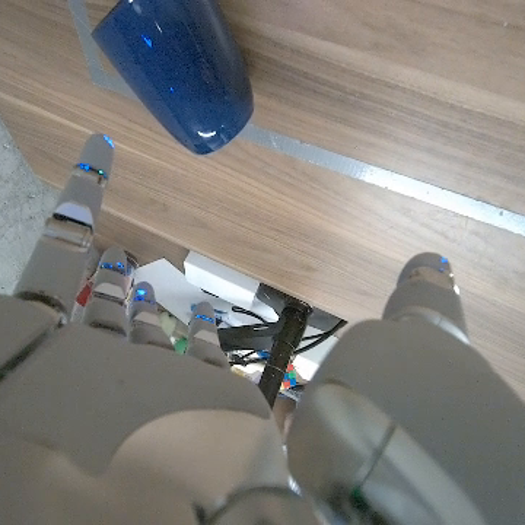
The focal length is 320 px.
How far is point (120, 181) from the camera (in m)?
0.484
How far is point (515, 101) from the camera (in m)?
0.210
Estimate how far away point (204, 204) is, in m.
0.436
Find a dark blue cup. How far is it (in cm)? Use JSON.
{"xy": [165, 41], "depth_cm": 20.7}
